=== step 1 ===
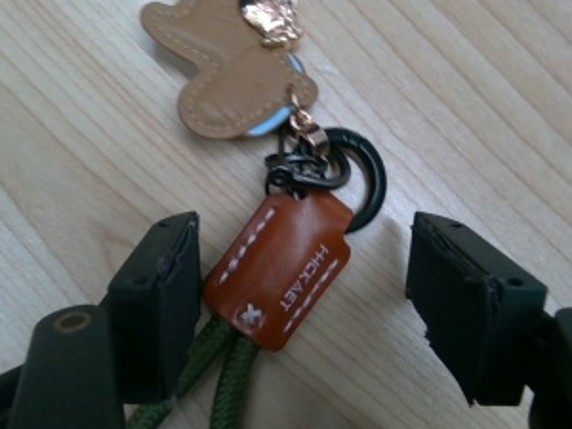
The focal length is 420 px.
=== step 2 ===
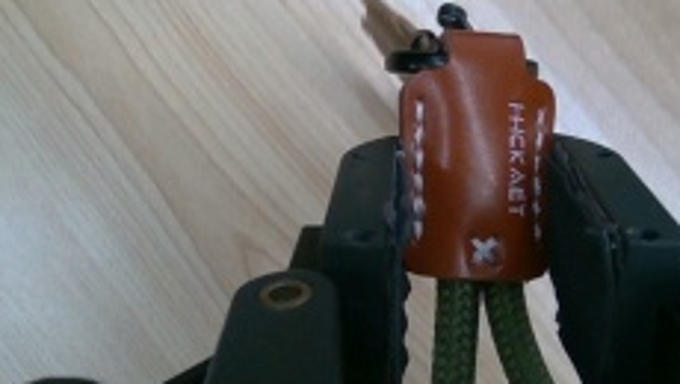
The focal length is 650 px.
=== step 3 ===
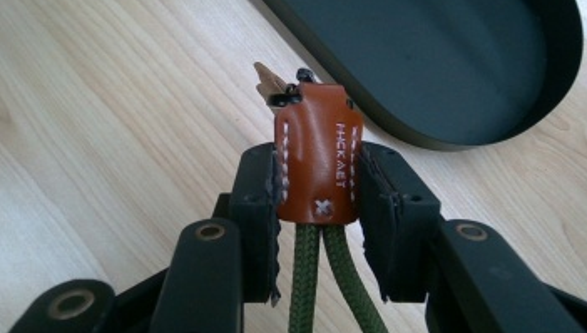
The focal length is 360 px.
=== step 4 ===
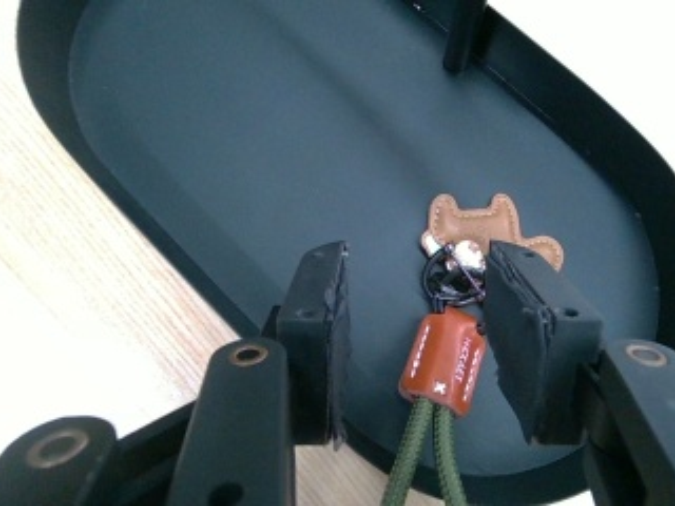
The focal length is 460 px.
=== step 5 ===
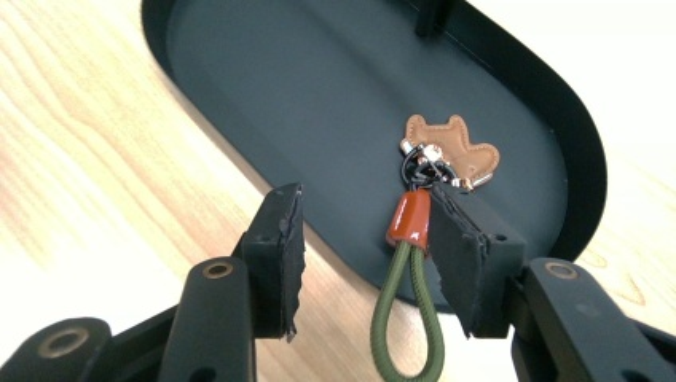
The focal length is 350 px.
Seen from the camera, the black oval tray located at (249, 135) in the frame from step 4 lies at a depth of 203 millimeters.
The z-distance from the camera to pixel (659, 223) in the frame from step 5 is 194 millimeters.
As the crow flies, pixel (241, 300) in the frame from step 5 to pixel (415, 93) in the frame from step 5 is 188 millimeters.
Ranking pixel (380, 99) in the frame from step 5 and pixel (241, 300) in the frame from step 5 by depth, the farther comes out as pixel (380, 99) in the frame from step 5.
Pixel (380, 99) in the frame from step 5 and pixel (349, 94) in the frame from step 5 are 19 millimeters apart.
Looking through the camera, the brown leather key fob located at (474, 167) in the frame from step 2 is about 94 millimeters away.
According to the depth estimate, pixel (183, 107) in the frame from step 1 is 102 millimeters from the camera.
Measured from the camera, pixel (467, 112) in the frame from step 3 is 249 millimeters away.
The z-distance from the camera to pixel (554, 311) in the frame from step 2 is 197 millimeters.
